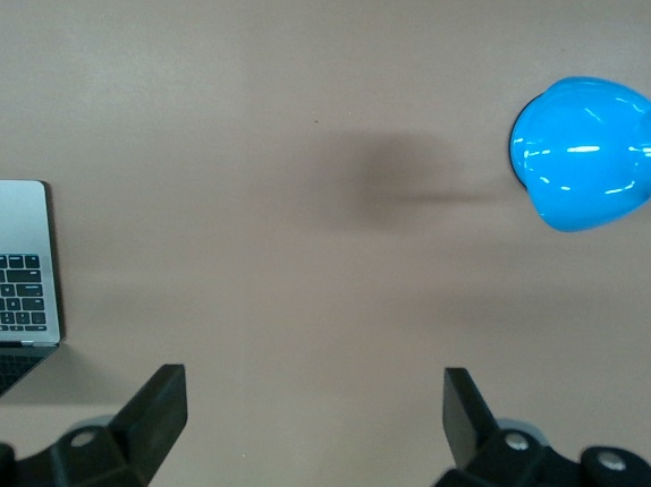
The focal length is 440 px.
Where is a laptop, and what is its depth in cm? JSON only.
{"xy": [20, 319], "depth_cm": 55.1}
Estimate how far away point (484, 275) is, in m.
0.57
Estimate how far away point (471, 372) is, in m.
0.60
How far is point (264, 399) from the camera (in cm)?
59.1
